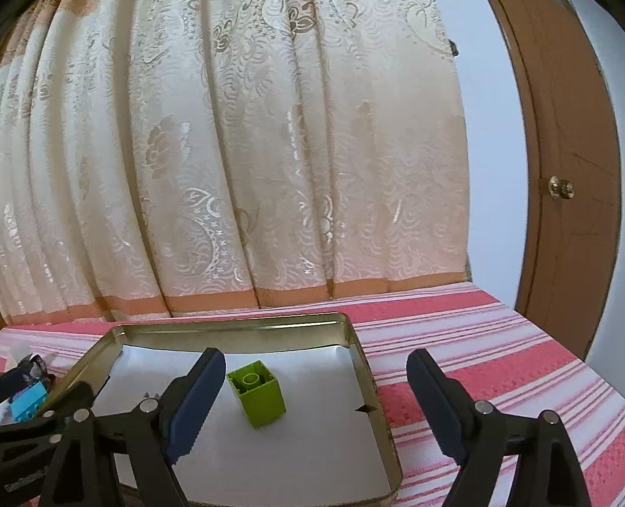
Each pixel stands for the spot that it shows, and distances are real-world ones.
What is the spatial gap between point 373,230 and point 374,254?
0.040 metres

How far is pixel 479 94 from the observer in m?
0.406

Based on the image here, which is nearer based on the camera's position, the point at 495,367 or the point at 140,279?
the point at 495,367

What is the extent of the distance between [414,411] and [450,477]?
73mm

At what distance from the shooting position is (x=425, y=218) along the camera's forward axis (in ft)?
1.267

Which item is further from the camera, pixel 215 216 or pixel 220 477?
pixel 215 216

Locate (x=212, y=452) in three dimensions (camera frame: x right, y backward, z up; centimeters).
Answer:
(-7.8, -14.8, -14.9)

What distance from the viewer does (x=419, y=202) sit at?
37.6 cm

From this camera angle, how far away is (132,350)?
264 millimetres

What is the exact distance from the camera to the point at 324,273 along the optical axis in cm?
40.0

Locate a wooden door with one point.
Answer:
[569, 198]

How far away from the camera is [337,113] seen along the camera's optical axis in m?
0.306

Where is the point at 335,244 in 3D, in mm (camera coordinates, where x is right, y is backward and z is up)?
(33, -379, 13)

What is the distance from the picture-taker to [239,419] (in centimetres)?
18.4

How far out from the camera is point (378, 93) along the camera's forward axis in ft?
1.029

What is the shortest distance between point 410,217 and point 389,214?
35mm

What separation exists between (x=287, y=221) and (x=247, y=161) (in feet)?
0.341

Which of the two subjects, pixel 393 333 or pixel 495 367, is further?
pixel 393 333
